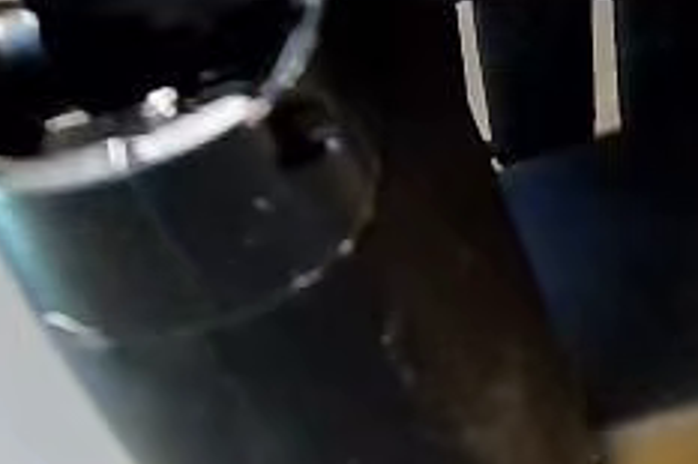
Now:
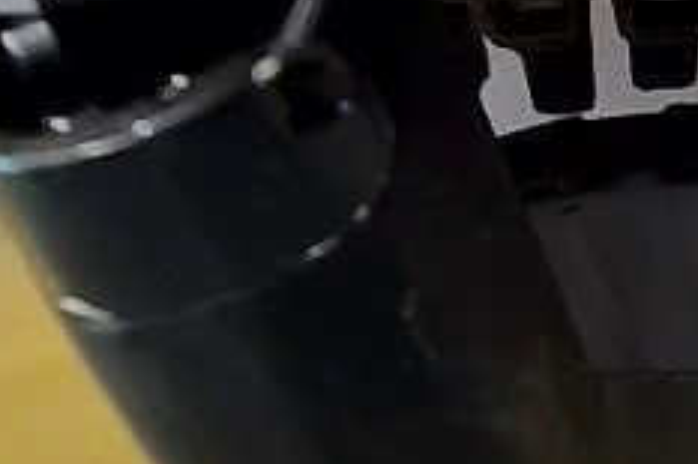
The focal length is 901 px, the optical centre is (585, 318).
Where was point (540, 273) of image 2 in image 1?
on the gripper
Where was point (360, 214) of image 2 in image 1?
on the gripper
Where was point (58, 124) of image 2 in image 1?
on the gripper
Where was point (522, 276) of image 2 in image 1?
on the gripper
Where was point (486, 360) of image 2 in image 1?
on the gripper
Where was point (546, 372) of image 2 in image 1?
on the gripper
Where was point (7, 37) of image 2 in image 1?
on the gripper
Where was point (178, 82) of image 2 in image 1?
on the gripper
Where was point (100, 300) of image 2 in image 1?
on the gripper
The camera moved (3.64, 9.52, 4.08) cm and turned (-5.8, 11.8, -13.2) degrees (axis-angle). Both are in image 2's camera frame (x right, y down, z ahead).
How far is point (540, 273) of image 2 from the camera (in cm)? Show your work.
Same point in image 1: it moves with the camera, so can't triangulate
Estimated depth ≈ 7.1 cm
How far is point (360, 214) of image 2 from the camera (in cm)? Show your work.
Same point in image 1: it moves with the camera, so can't triangulate
Estimated depth ≈ 5.7 cm
